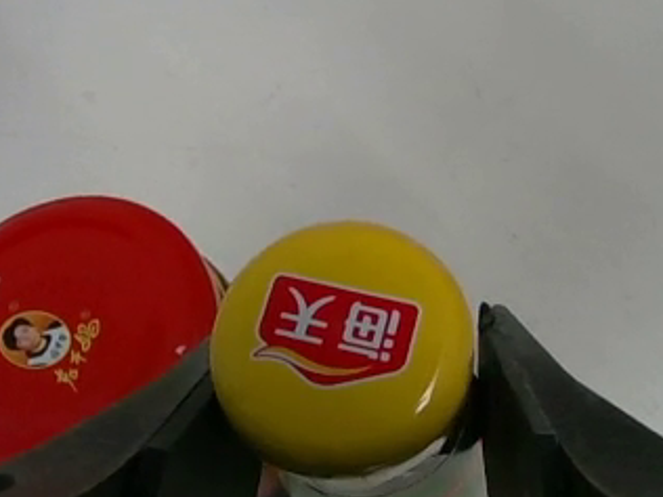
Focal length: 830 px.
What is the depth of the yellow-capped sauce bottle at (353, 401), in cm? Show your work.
True span ≈ 2.9 cm
Opposite edges: (225, 411), (468, 393)
Span in the image = √((468 − 225)² + (411 − 393)²) = 244 px
Depth = focal length × true span / span in the image = 830 × 2.9 / 244 = 9.9 cm
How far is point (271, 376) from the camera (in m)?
0.098
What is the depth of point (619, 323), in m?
0.287
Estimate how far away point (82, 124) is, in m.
0.348
